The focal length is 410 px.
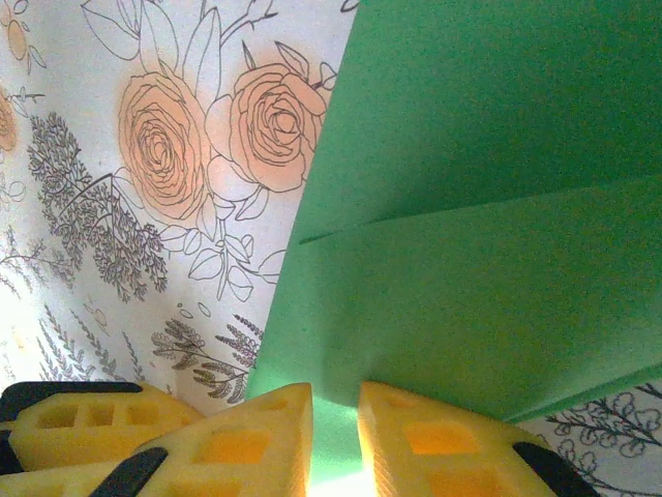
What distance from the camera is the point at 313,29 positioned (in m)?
0.073

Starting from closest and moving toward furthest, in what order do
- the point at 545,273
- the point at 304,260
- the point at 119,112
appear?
the point at 545,273 → the point at 304,260 → the point at 119,112

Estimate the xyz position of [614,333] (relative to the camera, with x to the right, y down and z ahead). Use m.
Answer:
(0.041, 0.013, 0.058)

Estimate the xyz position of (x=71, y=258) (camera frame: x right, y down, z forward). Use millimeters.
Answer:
(-106, 4, 162)

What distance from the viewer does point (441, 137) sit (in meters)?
0.065

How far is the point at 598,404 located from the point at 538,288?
22mm

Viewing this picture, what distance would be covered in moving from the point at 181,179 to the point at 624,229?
9.7 cm

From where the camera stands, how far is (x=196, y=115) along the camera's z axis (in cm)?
9.6

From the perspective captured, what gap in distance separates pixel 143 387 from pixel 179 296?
44mm

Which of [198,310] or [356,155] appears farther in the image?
[198,310]

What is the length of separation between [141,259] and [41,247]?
81mm

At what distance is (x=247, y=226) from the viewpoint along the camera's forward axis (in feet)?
0.321

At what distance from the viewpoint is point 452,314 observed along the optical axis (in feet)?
0.234

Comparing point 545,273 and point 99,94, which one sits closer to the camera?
point 545,273

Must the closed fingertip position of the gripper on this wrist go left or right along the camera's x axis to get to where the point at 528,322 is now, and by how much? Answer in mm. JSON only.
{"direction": "right", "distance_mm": 30}

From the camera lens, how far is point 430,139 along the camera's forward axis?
0.066 m

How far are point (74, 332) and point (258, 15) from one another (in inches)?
6.75

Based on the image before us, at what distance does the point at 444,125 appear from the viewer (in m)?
0.064

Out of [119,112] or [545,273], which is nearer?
[545,273]

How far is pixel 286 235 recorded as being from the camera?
92 millimetres

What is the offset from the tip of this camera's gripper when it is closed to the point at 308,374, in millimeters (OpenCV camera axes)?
(-7, -5, 5)

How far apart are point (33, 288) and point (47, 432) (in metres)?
0.112

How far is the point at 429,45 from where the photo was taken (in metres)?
0.061

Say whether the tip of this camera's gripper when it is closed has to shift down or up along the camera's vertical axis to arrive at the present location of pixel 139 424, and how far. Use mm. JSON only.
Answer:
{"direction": "down", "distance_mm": 23}

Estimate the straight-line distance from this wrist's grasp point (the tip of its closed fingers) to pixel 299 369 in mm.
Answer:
13

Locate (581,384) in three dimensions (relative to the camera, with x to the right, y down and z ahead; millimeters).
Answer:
(39, 22, 63)

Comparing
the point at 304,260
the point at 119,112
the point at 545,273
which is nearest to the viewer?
the point at 545,273
